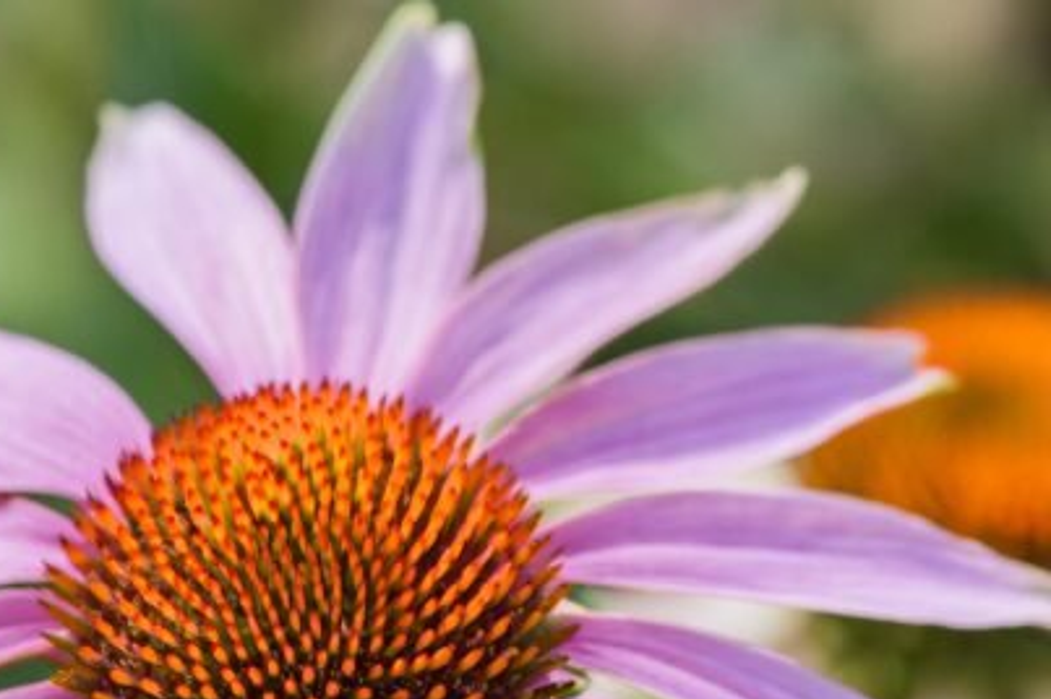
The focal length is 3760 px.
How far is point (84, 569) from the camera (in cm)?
25.9
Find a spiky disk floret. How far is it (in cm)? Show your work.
Position in the image: (306, 619)
Edge pixels: (56, 645), (556, 588)
Size in the image = √((556 - 56)² + (645 - 588)²) = 503 px
Physical size ≈ 3.4 cm
Depth = focal length · physical size / size in the image = 3760 · 3.4 / 503 = 25.4 cm
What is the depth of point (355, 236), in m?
0.276
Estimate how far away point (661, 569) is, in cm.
25.5
